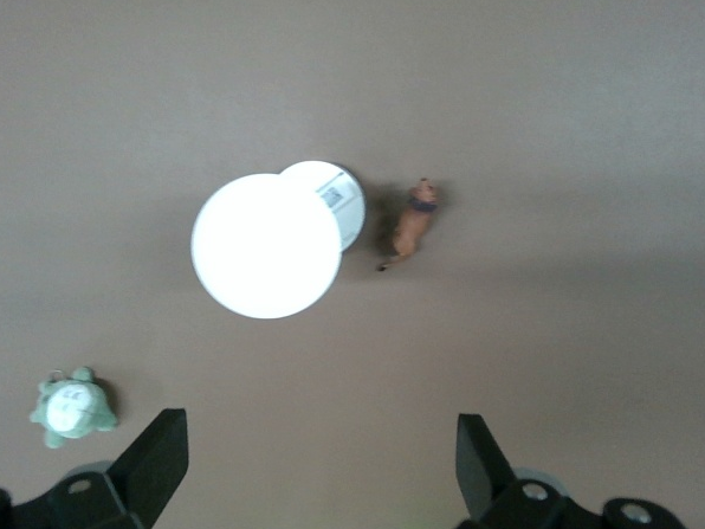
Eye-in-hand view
What's the range from the camera to the plush located at (73, 407), in centimeters? A rough figure will do. Don't use digits. sixty-one centimetres
So is the spot at pixel (628, 277) further from the camera than 100 centimetres, would you say? no
How far off is the spot at pixel (602, 402) from whoever took this picture, in centimeters? A rough figure will do. Don't use digits. sixty-one centimetres
what is distance of the spot at pixel (188, 283) to the camera
[centimeters] A rough figure will do. Don't use digits. sixty-two centimetres
Could you estimate how far the spot at pixel (595, 8) is from the camera, in centimeters? A rough figure will do. Don't use digits. fifty-one centimetres
Guess how far the spot at pixel (492, 210) is from the lens. [centimeters] A rough figure will do. Don't use digits. fifty-six centimetres
From the camera, how far is the spot at pixel (627, 393), in centimeters? A rough figure will do. Don't use digits. sixty centimetres
Find the distance between the spot at pixel (440, 469) and the camera. [centimeters] A rough figure will do. Don't use digits. sixty-five centimetres
